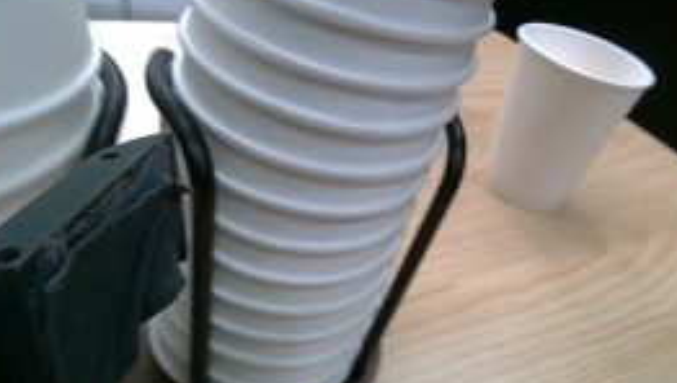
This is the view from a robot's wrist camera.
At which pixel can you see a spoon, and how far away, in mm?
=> I can't answer that: there isn't a spoon in the photo.
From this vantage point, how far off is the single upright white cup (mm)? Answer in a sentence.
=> The estimated depth of the single upright white cup from the camera is 332mm.
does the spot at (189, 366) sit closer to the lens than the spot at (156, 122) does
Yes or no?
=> yes
